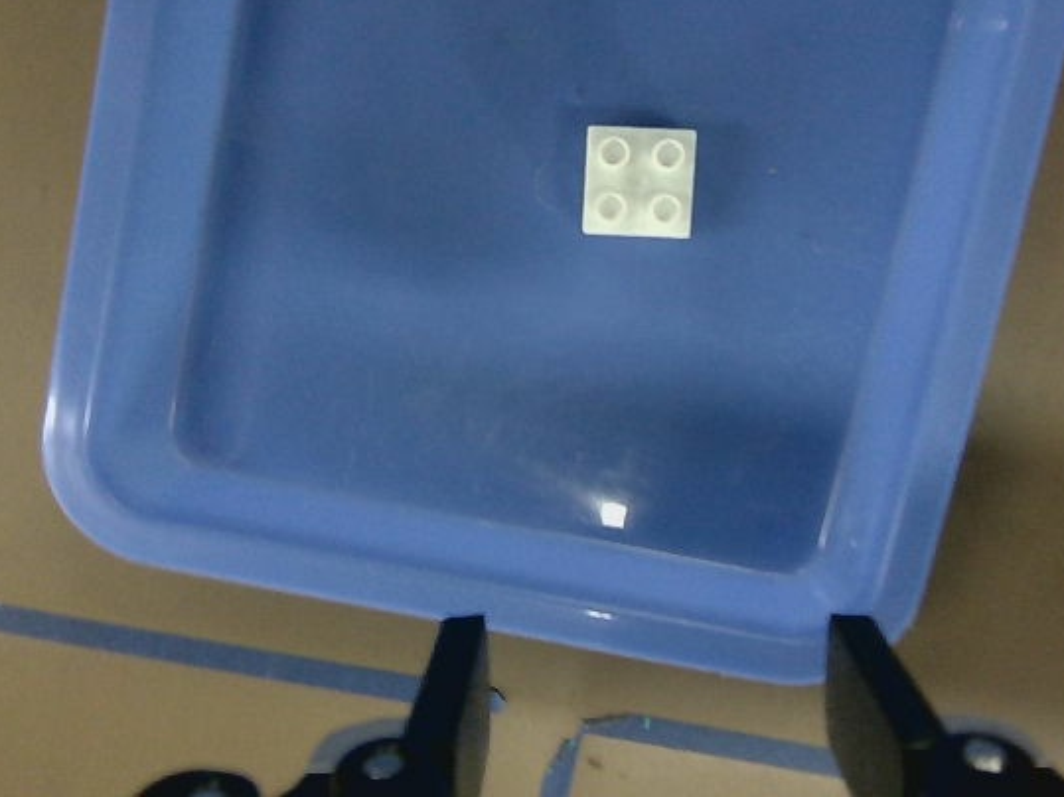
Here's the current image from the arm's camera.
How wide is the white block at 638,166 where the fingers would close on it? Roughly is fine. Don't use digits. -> Three centimetres.
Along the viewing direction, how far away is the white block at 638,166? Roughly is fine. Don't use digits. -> Twenty-seven centimetres.
